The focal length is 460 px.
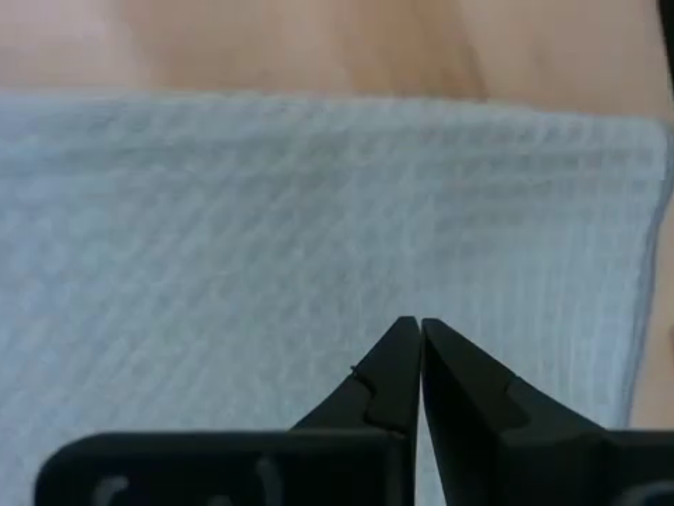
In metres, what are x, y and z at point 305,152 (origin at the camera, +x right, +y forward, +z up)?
(-0.007, 0.109, 0.024)

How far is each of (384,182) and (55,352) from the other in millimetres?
84

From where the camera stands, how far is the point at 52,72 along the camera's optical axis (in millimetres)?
96

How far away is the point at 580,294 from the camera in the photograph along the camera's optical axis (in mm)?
137

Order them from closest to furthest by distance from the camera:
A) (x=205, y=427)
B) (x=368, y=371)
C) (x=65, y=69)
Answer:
(x=368, y=371) < (x=65, y=69) < (x=205, y=427)

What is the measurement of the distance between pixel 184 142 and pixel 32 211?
33 mm

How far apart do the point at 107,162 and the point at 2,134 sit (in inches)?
0.73

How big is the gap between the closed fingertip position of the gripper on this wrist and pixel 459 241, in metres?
0.031

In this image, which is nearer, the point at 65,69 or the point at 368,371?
the point at 368,371

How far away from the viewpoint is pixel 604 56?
124 mm

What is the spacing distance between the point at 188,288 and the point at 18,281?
0.033 metres

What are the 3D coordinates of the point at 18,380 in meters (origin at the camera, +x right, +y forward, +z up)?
(-0.069, 0.104, -0.028)

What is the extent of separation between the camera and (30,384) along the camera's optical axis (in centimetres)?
10.5

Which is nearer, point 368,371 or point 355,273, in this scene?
point 368,371

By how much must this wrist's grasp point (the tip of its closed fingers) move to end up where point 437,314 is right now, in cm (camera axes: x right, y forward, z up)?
(0.8, 1.9, 0.3)

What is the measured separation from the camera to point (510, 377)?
7.1 centimetres

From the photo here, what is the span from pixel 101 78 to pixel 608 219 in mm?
140

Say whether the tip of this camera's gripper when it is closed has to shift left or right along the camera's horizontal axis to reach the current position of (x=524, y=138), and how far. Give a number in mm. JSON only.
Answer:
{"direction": "right", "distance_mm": 32}

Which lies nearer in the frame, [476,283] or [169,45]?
[169,45]

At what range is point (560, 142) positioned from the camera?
0.409 ft

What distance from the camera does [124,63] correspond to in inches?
3.87

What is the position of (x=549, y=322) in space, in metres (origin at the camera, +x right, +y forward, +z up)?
(0.067, 0.136, -0.022)

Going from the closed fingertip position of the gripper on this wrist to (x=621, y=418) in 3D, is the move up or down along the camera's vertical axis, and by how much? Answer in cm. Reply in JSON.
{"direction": "down", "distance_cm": 3.8}

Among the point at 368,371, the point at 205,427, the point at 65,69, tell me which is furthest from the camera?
the point at 205,427

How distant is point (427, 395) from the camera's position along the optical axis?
9.0 cm

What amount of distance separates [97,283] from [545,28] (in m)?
0.129

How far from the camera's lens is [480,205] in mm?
123
